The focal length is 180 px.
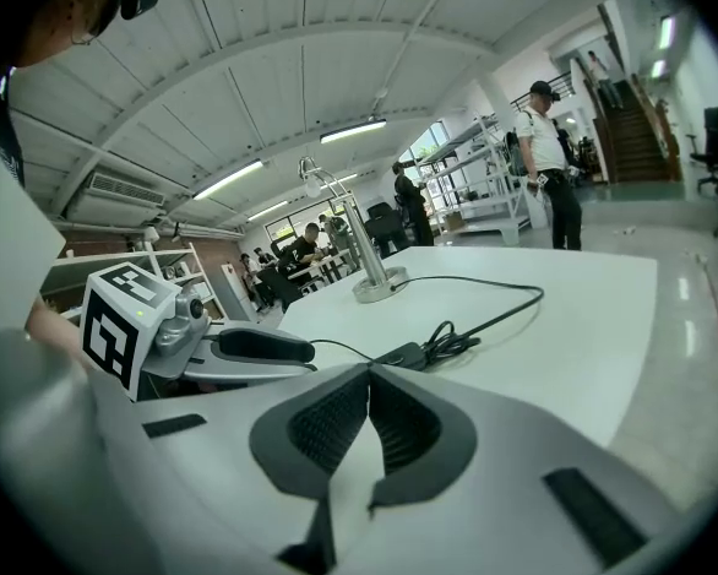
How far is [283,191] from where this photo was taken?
4164 millimetres

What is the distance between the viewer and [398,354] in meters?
0.175

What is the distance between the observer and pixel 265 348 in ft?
0.589

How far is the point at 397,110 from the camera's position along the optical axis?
2.555 metres

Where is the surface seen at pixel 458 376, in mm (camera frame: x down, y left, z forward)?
(87, -95, 156)

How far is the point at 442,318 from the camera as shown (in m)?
0.251

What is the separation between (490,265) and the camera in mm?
320

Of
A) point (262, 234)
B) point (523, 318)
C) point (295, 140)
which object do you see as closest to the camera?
point (523, 318)

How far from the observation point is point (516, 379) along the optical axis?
12.0cm

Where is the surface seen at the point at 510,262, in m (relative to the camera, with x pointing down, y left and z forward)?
(-0.043, -0.288, 0.289)

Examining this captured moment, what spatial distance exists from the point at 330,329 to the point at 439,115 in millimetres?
4563

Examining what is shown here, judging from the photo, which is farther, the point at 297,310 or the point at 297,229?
the point at 297,229

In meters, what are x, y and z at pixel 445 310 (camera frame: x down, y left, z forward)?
(0.036, -0.130, 0.263)

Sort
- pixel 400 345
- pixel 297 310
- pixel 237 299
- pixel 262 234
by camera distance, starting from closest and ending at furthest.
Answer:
pixel 400 345
pixel 297 310
pixel 237 299
pixel 262 234

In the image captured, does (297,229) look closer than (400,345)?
No

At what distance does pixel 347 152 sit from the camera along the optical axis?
3.672 m

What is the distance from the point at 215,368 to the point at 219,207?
508.7 centimetres

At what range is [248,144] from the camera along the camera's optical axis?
6.887 ft

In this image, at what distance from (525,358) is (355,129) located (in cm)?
334.5

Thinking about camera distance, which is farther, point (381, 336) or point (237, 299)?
point (237, 299)

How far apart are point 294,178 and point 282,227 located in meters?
1.326

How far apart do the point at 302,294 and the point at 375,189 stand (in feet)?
13.798

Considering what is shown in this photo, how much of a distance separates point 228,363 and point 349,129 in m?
3.289
